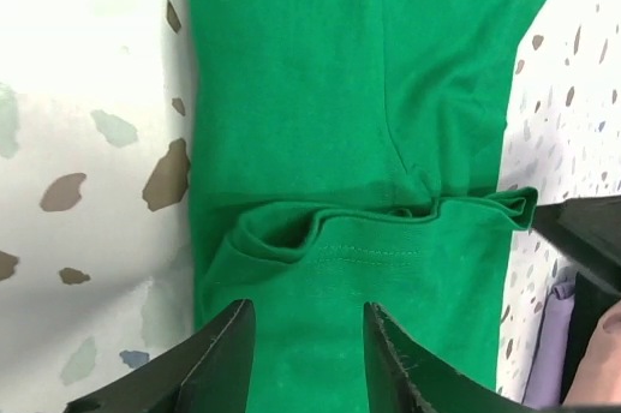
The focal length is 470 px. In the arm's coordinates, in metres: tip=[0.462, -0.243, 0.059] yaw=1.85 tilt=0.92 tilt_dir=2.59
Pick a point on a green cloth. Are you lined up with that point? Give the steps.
Green cloth: at (356, 59)
Where the gripper would land if lowered vertically: (253, 284)
Gap right in the picture ≈ 0.051 m
Gap up in the picture ≈ 0.079 m
Picture right, in the arm's axes = (cos(yaw), sin(yaw)) = (cos(1.85), sin(1.85)) = (-0.276, 0.961)
Picture up, in the arm's axes = (-sin(yaw), cos(yaw)) = (-0.961, -0.276)
Move = gap right × picture right + gap up × picture up = 0.051 × (-0.276, 0.961) + 0.079 × (-0.961, -0.276) = (-0.090, 0.027) m
Goal = tip + move = (0.462, -0.243) + (-0.090, 0.027) = (0.372, -0.216) m
Length of the move = √((-0.090)² + 0.027²) = 0.094 m
Lined up (within 0.02 m)? 0.094 ≥ 0.02, so no
